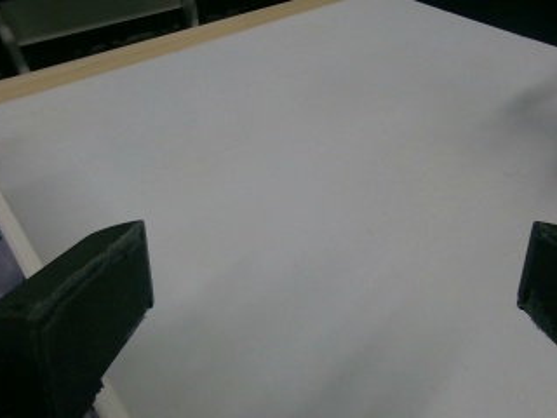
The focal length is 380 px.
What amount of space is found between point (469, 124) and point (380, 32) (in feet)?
0.743

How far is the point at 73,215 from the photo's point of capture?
280mm

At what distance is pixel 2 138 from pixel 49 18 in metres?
1.426

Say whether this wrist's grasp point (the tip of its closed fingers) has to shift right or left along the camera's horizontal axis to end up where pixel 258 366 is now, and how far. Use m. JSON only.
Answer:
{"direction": "left", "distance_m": 0.027}

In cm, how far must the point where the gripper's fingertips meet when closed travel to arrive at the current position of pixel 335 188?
18.9

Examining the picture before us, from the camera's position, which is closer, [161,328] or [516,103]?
[161,328]

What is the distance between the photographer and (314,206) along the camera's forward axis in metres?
0.285

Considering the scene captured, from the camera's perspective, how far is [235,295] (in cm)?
23.2

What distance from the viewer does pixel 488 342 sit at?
20.8cm

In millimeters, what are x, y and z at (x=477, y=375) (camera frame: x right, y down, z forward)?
(107, 89, 195)

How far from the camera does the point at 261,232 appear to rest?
0.267m

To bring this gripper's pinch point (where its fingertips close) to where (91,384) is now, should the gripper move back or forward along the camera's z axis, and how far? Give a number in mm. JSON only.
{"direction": "back", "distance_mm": 46}

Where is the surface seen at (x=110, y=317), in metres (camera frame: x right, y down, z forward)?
(-0.031, 0.020, 0.072)

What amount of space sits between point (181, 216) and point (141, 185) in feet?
0.166

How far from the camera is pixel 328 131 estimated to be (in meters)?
0.354

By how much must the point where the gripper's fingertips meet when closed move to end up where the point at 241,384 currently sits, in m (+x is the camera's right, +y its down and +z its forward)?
(-0.036, 0.082, 0.082)

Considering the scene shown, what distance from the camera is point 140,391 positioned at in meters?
0.193

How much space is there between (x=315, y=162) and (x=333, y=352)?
0.545 ft

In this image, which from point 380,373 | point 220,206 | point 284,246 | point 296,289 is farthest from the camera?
point 220,206

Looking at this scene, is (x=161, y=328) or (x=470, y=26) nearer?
(x=161, y=328)

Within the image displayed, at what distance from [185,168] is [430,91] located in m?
0.278

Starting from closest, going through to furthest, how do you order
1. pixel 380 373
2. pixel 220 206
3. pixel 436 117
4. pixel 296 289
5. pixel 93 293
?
pixel 93 293
pixel 380 373
pixel 296 289
pixel 220 206
pixel 436 117

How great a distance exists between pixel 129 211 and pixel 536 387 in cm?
27.7

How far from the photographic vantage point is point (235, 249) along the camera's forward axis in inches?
10.09

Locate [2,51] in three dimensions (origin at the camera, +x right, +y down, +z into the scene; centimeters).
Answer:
(-100.7, -57.6, 143.6)

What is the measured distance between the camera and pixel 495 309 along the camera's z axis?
22.2 cm
